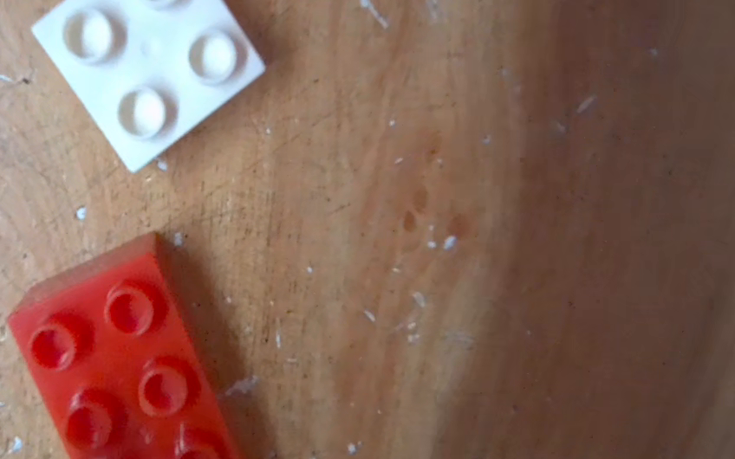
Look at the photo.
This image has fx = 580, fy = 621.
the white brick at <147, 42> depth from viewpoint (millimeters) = 100
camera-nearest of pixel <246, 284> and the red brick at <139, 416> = red brick at <139, 416>
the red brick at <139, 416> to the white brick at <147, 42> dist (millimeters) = 69
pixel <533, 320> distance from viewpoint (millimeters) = 155
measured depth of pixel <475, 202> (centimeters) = 14.6
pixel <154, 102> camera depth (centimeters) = 10.1
